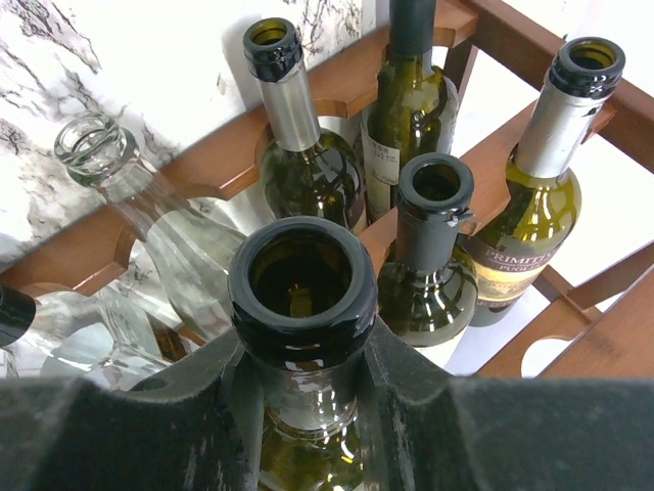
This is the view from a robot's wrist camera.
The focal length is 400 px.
<question>How far back from the lens is point (609, 348)? Tell me briefly.</question>
<answer>The range from the camera to point (609, 348) is 7.3 inches.</answer>
<question>From the camera, how far is point (498, 304)? Use a full sentence.</question>
<answer>Relative to the camera, point (498, 304) sits at a depth of 13.8 inches.</answer>
<question>How much farther away does point (479, 99) sit than point (439, 311)? Use a full sentence.</question>
<answer>The depth offset of point (479, 99) relative to point (439, 311) is 10.8 inches.</answer>
<question>Judging by depth only, is point (241, 388) nearer to the viewer than point (419, 65)?</question>
<answer>Yes</answer>
<question>What's the camera depth reading for point (36, 264)? Use a full sentence.</question>
<answer>From where the picture was taken, point (36, 264) is about 8.7 inches away.</answer>
<question>Not the pixel distance, the real one: how far is point (479, 99) from point (498, 304)? Use a full sentence.</question>
<answer>The real-world distance between point (479, 99) and point (498, 304) is approximately 11.4 inches.</answer>
